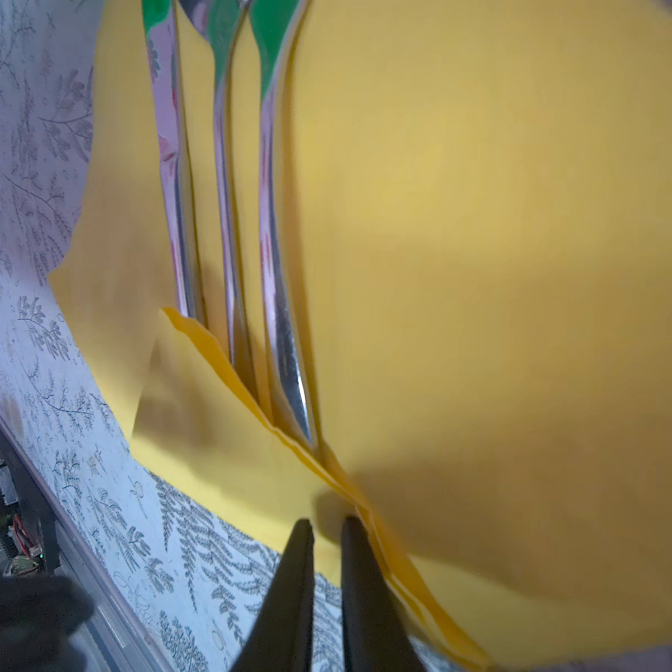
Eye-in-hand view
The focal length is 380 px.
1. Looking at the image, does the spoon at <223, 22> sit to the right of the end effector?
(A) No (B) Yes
(A)
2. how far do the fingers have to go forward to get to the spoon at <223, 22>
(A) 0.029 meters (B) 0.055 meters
(B)
